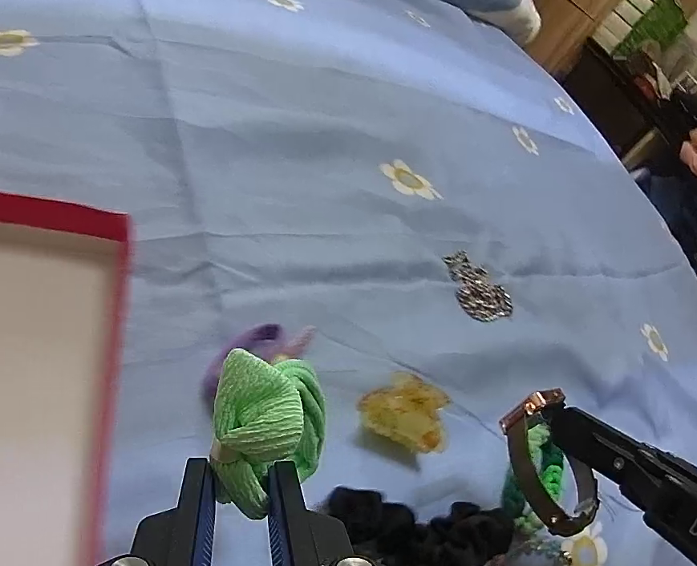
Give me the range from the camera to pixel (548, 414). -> I'd estimate 21.1 cm.
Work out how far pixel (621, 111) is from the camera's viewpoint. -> The camera is 170.4 cm from pixel (621, 111).
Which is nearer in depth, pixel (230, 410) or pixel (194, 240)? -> Pixel (230, 410).
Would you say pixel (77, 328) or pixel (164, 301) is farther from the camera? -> Pixel (164, 301) is farther.
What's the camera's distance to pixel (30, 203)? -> 18.6 cm, roughly.
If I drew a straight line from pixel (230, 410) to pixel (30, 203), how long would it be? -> It's about 14.6 cm.
